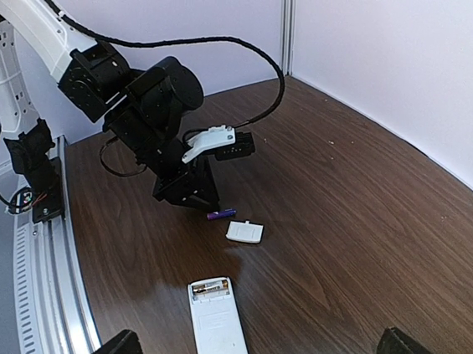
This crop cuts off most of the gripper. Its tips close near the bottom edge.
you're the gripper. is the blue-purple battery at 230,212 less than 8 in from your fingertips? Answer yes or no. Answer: No.
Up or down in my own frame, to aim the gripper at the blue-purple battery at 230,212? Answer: Down.
